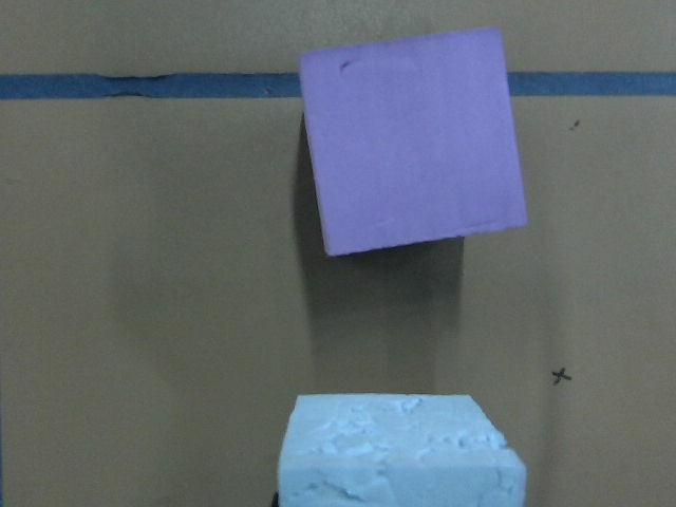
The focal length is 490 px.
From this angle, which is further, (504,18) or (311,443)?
(504,18)

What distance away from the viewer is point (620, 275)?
0.686 feet

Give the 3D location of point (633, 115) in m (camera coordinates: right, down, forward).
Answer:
(0.125, -0.058, 0.208)

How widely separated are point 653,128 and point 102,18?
23.3 centimetres

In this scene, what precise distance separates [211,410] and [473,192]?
13.6 cm

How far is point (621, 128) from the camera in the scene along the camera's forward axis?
0.681 feet

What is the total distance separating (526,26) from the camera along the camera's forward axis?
0.204 meters

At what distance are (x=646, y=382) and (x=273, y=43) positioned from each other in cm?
21.4

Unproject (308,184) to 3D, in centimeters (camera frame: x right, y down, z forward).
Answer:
(-1.2, -2.8, 20.0)

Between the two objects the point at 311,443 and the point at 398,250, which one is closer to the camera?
the point at 311,443

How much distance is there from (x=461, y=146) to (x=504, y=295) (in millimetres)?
87

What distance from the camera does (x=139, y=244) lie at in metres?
0.197

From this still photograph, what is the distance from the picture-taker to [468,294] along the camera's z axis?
206 millimetres

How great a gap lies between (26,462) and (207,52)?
181 mm

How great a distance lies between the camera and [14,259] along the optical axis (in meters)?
0.194

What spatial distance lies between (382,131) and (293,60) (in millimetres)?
78

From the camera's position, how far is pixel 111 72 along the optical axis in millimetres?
195

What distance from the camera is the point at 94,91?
0.638ft

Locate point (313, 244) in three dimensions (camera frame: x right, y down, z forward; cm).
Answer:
(-1.1, -0.3, 20.1)

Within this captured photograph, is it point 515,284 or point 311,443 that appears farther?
point 515,284

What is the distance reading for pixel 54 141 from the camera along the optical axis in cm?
19.4
